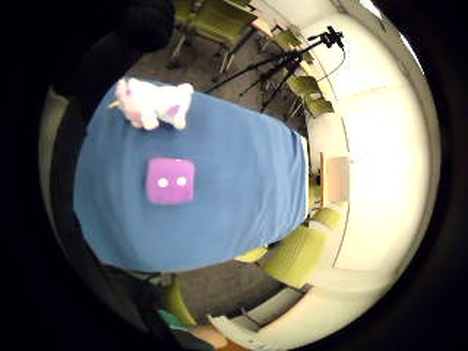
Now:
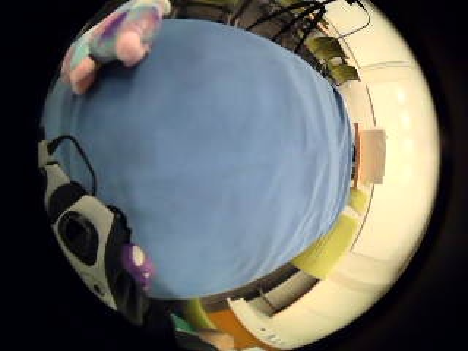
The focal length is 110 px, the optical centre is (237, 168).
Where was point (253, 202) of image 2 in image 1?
[222, 202]
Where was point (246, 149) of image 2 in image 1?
[219, 176]
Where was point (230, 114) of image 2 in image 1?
[214, 161]
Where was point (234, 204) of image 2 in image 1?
[212, 201]
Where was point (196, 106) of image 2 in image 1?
[200, 156]
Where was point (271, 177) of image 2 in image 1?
[231, 190]
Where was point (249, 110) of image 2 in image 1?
[222, 159]
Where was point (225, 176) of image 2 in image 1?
[209, 187]
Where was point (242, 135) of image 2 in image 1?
[218, 170]
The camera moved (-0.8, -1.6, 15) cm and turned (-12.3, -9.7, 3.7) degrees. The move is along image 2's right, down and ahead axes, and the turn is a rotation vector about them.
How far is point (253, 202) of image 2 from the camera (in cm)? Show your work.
Same point in image 1: (222, 202)
Lens distortion: small
Corrected for the turn = (222, 202) rotated by (12.3, 9.7, -3.7) degrees = (242, 177)
Parallax in y = 177 − 202 = -25 px
Pixels from centre = 177 − 168 = 9 px
Depth = (focal length × move down − pixels from centre × move ahead) / parallax = (110 × (-1.6) − 9 × 15) / (-25) = (-176 − 135) / (-25) = -311 / (-25) = 12.4 cm
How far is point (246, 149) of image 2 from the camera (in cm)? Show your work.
Same point in image 1: (219, 176)
Lens distortion: small
Corrected for the turn = (219, 176) rotated by (12.3, 9.7, -3.7) degrees = (238, 153)
Parallax in x = 238 − 246 = -8 px, too small to triangulate
Depth by eye ≈ 11.8 cm
